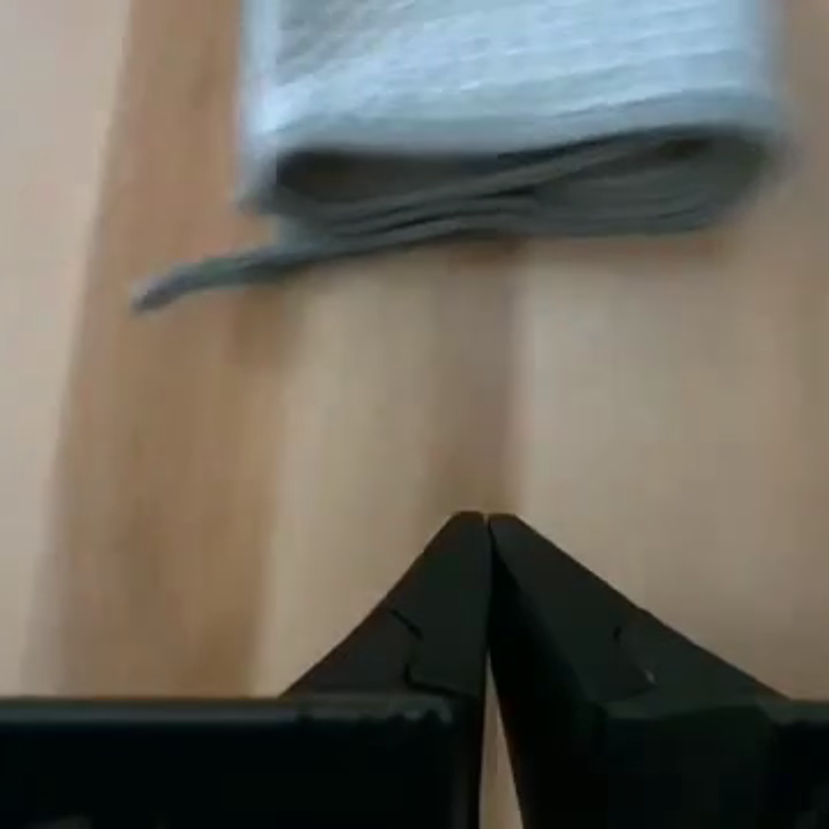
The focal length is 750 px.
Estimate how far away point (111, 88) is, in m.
0.16
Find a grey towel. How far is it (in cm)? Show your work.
Pixel: (452, 116)
Opposite edges: (242, 148), (773, 71)
Size in pixels = sqrt((773 - 242)^2 + (148 - 71)^2) = 537 px
Real size: about 9.3 cm
Depth = focal length * real size / size in pixels = 750 * 9.3 / 537 = 13.0 cm
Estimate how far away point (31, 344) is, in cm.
15.0
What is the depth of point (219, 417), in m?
0.14
